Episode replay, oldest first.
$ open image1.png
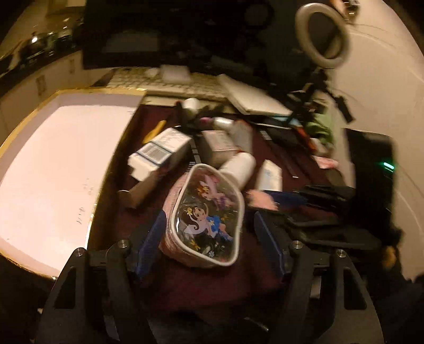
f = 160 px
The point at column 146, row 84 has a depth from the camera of 30.1 cm.
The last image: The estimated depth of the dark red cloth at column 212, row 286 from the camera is 12.6 cm.
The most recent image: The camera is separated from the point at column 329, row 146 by 36.1 cm.
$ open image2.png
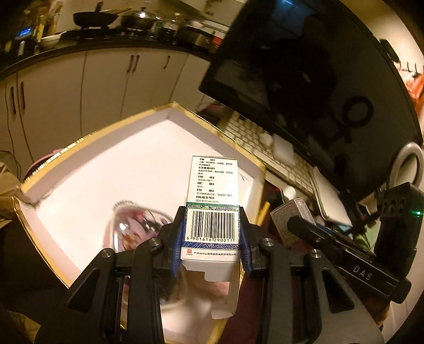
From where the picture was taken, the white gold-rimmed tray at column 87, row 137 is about 14.9 cm away.
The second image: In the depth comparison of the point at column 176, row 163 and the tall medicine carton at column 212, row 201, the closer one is the tall medicine carton at column 212, row 201.
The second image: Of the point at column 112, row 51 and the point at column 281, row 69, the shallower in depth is the point at column 281, row 69.
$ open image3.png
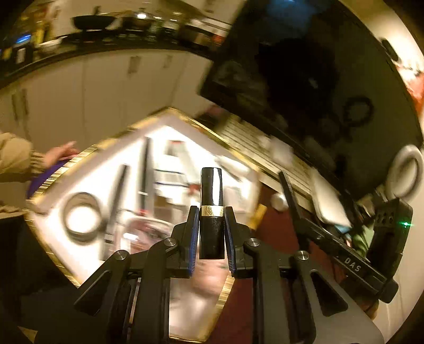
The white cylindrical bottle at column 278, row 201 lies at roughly 30.4 cm from the camera.
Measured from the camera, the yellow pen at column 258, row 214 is 28.1 cm away.
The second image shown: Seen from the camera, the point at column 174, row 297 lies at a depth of 10.6 cm.
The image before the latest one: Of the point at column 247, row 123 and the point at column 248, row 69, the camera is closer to the point at column 248, row 69.
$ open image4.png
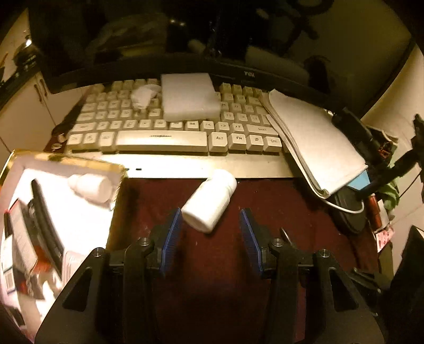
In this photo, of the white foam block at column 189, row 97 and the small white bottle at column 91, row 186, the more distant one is the white foam block.
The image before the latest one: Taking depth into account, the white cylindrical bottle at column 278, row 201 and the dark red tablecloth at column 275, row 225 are 4.9 cm apart.
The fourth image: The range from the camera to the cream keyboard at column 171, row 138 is 17.0 cm.
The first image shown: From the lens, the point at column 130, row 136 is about 21.7 cm away.
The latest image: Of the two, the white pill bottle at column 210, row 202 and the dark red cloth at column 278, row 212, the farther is the dark red cloth.
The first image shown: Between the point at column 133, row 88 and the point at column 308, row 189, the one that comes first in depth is the point at column 308, row 189.
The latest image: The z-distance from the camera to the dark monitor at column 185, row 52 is 17.2 cm.
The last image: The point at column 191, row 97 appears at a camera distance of 18.2 cm.
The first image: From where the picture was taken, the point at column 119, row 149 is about 16.6 cm away.
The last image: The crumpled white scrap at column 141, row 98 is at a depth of 16.9 cm.
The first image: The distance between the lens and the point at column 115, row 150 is 14.9 cm.
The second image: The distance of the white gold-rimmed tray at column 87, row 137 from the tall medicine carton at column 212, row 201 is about 16.3 cm.
